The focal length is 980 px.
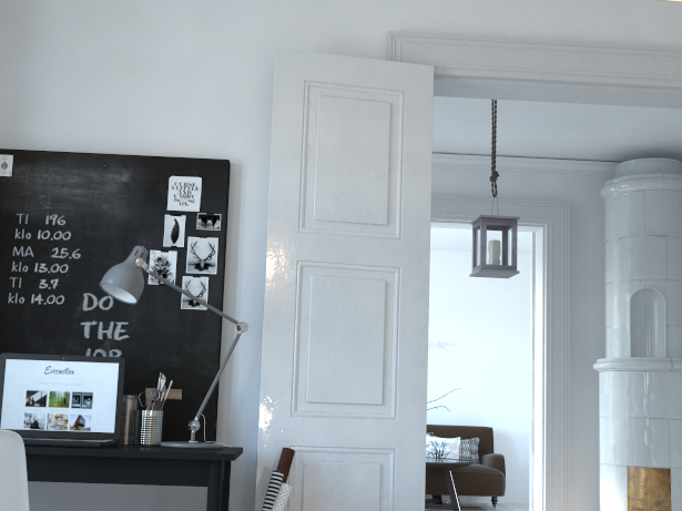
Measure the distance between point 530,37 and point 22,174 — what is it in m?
2.20

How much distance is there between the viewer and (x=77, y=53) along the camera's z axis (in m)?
4.10

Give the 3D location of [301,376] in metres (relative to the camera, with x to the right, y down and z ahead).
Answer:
(-0.15, 0.47, 3.80)

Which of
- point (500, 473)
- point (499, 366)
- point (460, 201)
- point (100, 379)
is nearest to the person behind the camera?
point (100, 379)

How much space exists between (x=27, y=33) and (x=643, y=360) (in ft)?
14.4

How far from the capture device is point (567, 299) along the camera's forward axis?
7.10m

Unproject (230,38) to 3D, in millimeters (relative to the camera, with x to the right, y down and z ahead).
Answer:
(-467, -916, 4156)

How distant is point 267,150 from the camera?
13.4 ft

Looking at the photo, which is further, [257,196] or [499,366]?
[499,366]

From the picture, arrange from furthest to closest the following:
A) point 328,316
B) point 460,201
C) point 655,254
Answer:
point 460,201 → point 655,254 → point 328,316

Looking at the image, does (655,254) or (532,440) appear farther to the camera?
(532,440)

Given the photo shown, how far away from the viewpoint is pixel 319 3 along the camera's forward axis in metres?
4.20

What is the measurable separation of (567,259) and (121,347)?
4.15m

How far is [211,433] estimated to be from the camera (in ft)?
12.6

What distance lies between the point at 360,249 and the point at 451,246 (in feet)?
23.6

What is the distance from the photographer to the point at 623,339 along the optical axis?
6685 millimetres

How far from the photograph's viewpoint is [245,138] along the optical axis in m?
4.09

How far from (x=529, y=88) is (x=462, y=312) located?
7.04 metres

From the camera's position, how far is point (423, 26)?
4213mm

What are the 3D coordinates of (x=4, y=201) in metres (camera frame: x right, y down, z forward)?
(-1.34, -0.22, 3.93)

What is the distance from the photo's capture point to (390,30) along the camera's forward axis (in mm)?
4203

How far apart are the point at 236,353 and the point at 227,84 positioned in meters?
1.12

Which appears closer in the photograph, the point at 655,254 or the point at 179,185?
the point at 179,185
